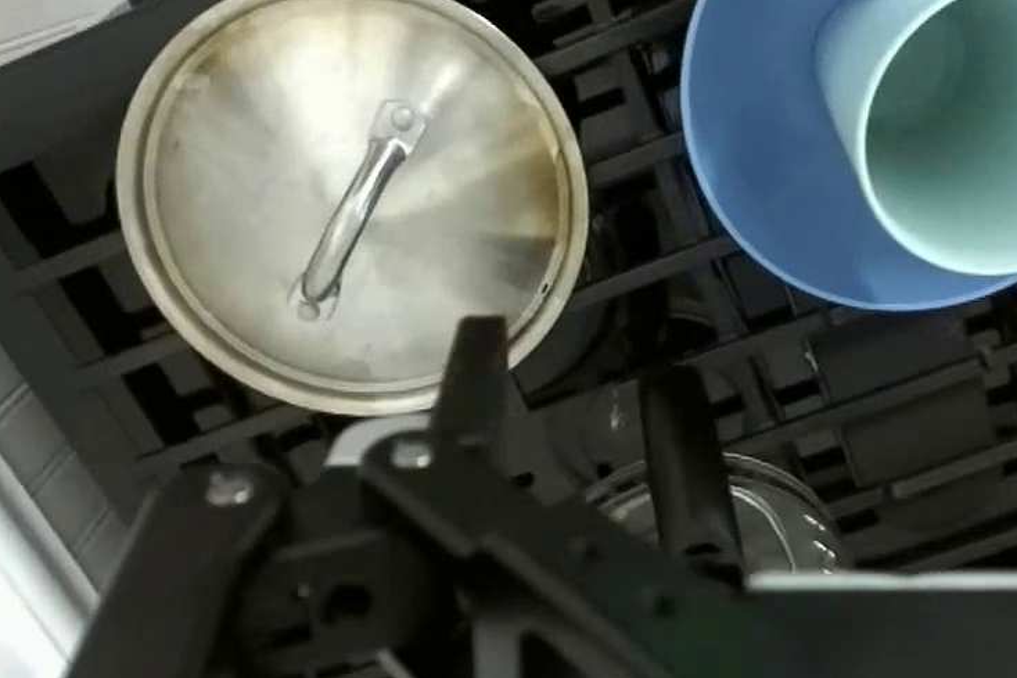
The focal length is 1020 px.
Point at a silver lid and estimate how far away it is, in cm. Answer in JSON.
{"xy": [281, 161], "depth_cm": 42.2}
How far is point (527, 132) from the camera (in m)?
0.42
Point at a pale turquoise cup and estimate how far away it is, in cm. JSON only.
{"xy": [1002, 126], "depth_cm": 36.0}
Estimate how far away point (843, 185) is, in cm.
39.7
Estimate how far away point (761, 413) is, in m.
0.48
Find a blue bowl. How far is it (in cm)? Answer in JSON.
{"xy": [759, 93], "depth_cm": 38.8}
